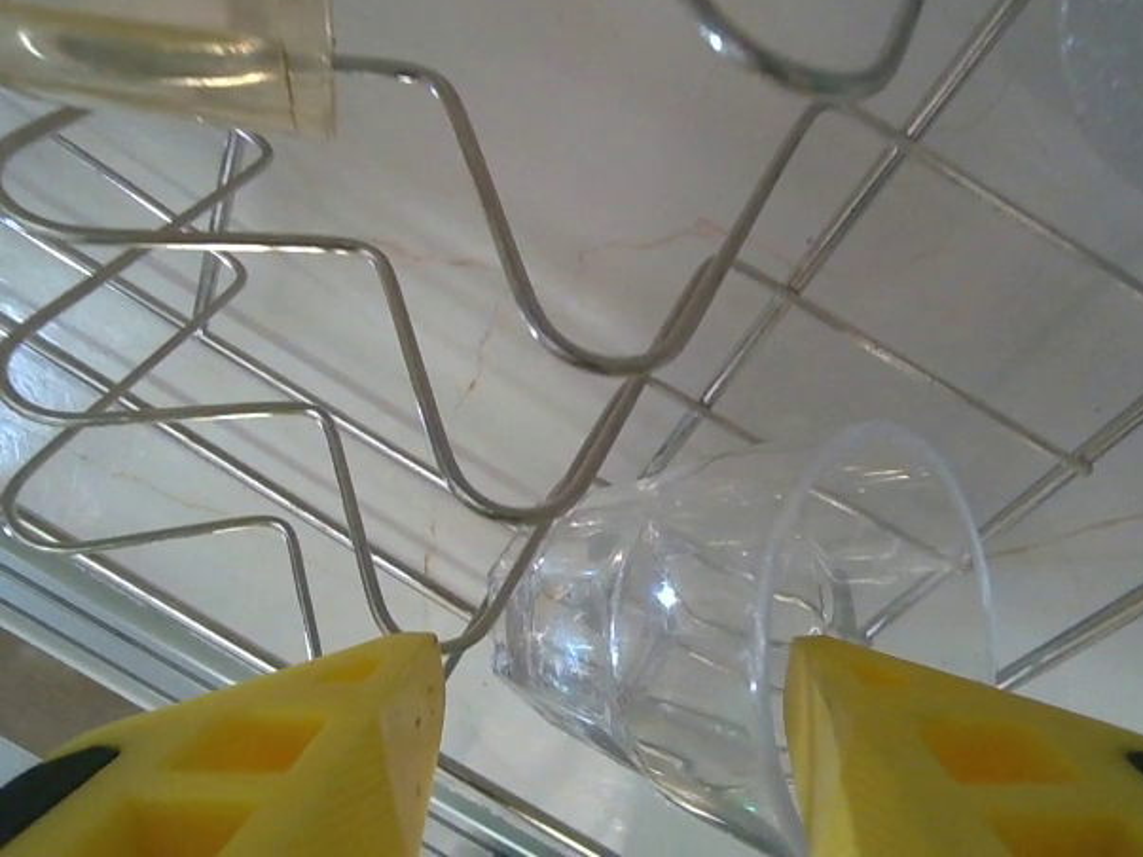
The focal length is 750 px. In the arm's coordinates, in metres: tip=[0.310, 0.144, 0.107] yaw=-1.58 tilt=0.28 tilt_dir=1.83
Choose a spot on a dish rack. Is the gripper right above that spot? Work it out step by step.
Dish rack: pixel (103, 255)
Where the gripper would land: (719, 348)
Error right in the picture ≈ -0.177 m
Error up in the picture ≈ 0.004 m
Picture right, in the arm's axes = (cos(yaw), sin(yaw)) = (cos(-1.58), sin(-1.58)) = (-0.009, -1.000)
Picture up, in the arm's axes = (-sin(yaw), cos(yaw)) = (1.000, -0.009)
Move = error right · picture right + error up · picture up = -0.177 · (-0.009, -1.000) + 0.004 · (1.000, -0.009) = (0.006, 0.177) m
New position = tip + move = (0.310, 0.144) + (0.006, 0.177) = (0.316, 0.321) m
Distance to move = √(0.006² + 0.177²) = 0.177 m
Lined up (within 0.02 m)? 0.177 ≥ 0.02, so no
